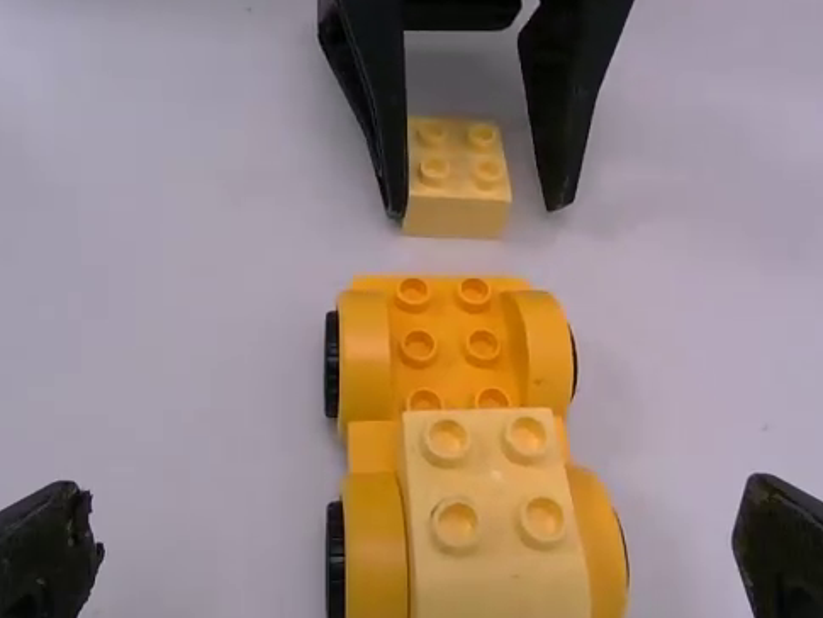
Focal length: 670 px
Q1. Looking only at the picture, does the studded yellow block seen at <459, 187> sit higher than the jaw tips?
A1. yes

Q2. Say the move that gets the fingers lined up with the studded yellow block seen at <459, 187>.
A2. 14mm to the right / 7mm up

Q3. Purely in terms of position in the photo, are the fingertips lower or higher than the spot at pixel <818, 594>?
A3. higher

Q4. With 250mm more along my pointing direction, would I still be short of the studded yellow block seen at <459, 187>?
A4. no

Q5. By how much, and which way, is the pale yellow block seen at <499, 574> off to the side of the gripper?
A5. 16mm to the right

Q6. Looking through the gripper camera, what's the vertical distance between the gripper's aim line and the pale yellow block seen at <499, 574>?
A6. 29mm down

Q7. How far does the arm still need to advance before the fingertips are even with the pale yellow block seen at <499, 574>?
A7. ~14mm

